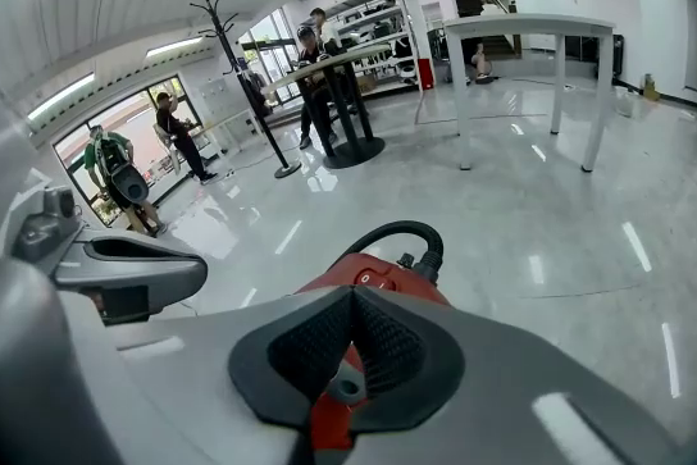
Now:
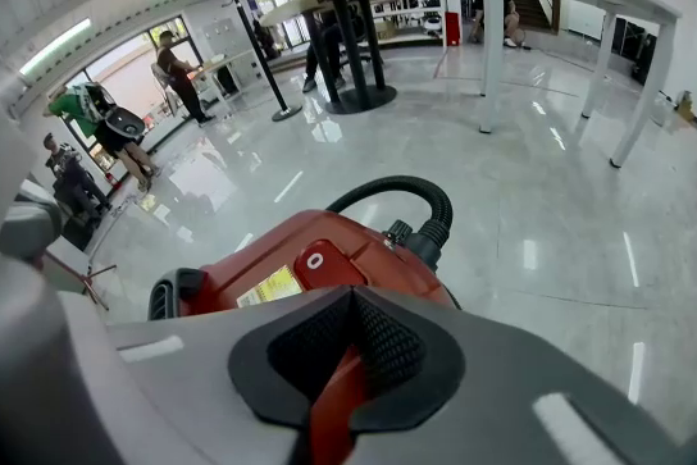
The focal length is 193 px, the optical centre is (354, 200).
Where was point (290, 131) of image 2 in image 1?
[291, 186]
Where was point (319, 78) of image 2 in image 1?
[314, 135]
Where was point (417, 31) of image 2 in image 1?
[394, 80]
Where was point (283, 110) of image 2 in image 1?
[285, 167]
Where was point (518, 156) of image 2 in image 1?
[496, 185]
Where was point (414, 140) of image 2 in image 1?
[406, 185]
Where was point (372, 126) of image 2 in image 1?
[367, 176]
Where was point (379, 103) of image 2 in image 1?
[371, 154]
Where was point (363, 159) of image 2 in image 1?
[364, 207]
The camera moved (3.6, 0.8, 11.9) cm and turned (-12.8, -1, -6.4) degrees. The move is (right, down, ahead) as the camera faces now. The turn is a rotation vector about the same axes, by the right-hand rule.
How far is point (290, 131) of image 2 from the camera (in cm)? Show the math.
In image 1: (291, 186)
Lens distortion: small
With the camera's turn undone = (291, 186) rotated by (12.8, 1, 6.4) degrees = (296, 134)
Shift in x = 296 - 290 = 6 px, too small to triangulate
Depth ≈ 124.1 cm
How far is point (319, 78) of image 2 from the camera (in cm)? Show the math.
In image 1: (314, 135)
Lens distortion: too large to triangulate
Depth ≈ 208.0 cm
